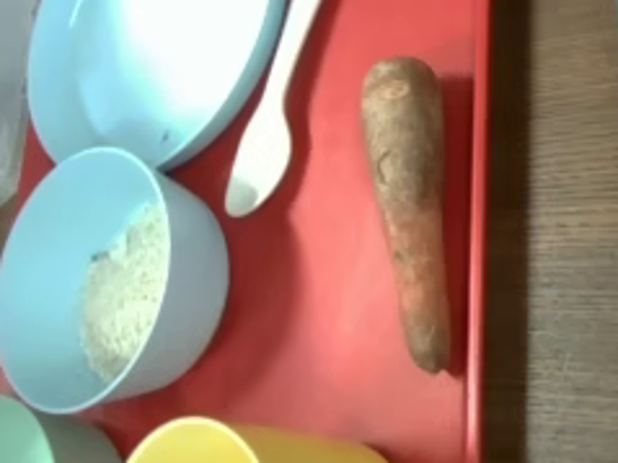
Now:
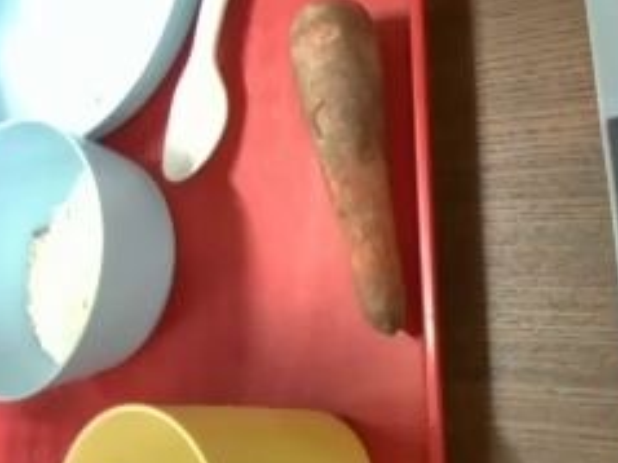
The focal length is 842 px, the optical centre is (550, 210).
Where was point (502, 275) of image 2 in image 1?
[529, 359]
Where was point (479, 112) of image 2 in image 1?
[514, 205]
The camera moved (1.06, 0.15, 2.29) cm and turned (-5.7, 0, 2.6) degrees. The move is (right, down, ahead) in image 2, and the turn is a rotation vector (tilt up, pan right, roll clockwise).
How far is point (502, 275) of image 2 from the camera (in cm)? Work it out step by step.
In image 1: (529, 359)
Lens distortion: small
Corrected for the turn = (529, 359) rotated by (5.7, 0, -2.6) degrees = (534, 275)
Disparity in x = 534 - 502 = 32 px
Pixels from centre = 534 - 550 = -16 px
Depth = (focal length * move right - pixels from centre * move ahead) / disparity = (842 * 1.06 - (-16) * 2.29) / 32 = (892.52 - (-36.64)) / 32 = 929.16 / 32 = 29.0 cm
